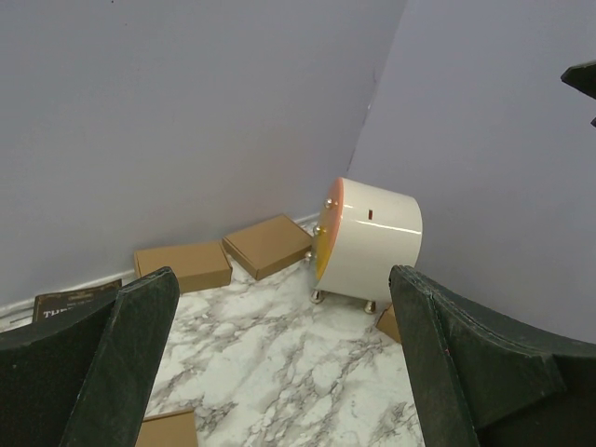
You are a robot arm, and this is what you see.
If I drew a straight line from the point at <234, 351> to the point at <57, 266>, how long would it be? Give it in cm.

~35.7 cm.

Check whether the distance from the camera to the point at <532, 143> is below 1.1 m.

Yes.

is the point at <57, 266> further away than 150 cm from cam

No.

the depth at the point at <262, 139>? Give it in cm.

~80.1 cm.

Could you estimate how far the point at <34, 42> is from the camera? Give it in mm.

~460 mm.

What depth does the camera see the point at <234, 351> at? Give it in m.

~0.670 m.

